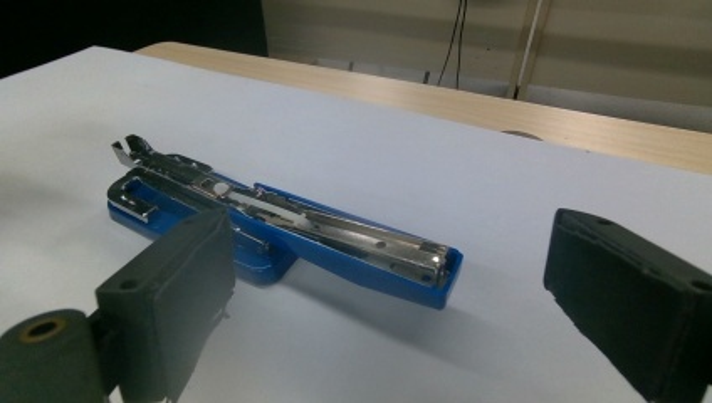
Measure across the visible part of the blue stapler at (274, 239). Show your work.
Physical size ≈ 4.7 cm
Edge pixels: (259, 283), (290, 194)
Apparent size = √((290 − 259)² + (283 − 194)²) = 94 px
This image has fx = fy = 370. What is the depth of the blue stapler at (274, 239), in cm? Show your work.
Depth = focal length × physical size / apparent size = 370 × 4.7 / 94 = 18.5 cm
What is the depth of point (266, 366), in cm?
15.3
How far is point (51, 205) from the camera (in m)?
0.242
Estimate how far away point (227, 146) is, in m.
0.284
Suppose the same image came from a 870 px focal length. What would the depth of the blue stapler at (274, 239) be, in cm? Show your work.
Depth = focal length × physical size / apparent size = 870 × 4.7 / 94 = 43.5 cm
